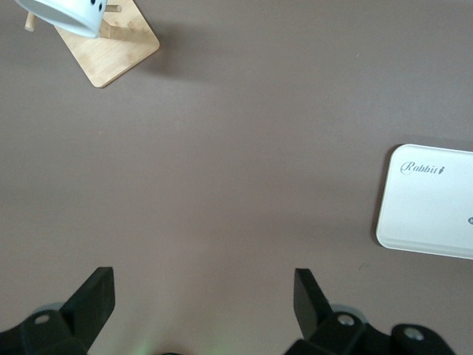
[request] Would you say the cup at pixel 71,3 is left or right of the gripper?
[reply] Left!
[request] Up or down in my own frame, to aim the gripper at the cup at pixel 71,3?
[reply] It's up.
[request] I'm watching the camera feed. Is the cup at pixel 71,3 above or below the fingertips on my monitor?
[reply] In the photo, the cup at pixel 71,3 is above the fingertips.
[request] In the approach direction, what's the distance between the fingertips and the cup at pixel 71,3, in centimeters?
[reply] About 19.2 cm along the axis.
